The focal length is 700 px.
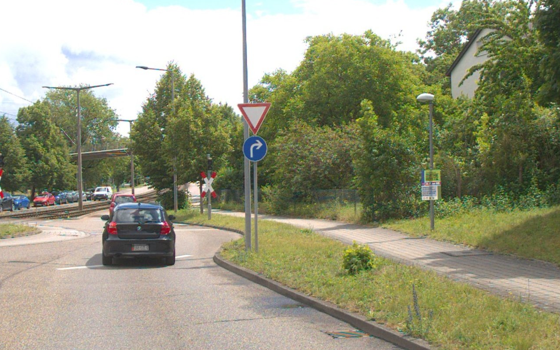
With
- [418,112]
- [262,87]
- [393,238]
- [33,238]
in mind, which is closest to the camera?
[393,238]

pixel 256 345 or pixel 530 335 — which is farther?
pixel 256 345

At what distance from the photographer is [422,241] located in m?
19.3

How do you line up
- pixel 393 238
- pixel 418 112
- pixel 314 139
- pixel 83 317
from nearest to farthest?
pixel 83 317, pixel 393 238, pixel 314 139, pixel 418 112

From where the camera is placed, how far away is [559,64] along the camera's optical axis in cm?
1769

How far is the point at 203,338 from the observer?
798cm

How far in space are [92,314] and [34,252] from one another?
1092 cm

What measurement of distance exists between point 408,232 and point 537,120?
26.5ft

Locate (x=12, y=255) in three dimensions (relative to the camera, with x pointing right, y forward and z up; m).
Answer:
(-7.11, 18.28, -2.05)

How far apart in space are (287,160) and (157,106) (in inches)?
603

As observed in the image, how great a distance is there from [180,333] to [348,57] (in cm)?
3563

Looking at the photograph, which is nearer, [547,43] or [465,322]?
[465,322]

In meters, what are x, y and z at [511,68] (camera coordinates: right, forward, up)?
(10.37, 32.59, 4.55)

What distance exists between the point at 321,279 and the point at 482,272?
2.97 metres

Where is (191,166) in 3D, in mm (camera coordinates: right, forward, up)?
(-5026, 39778, 466)

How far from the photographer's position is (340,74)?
43019mm

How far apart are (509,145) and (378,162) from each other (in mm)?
5193

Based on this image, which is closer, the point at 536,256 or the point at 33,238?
the point at 536,256

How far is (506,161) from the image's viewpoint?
26.9m

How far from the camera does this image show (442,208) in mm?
25761

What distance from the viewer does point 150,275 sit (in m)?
14.4

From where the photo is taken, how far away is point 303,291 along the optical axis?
1122 centimetres

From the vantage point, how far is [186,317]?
371 inches
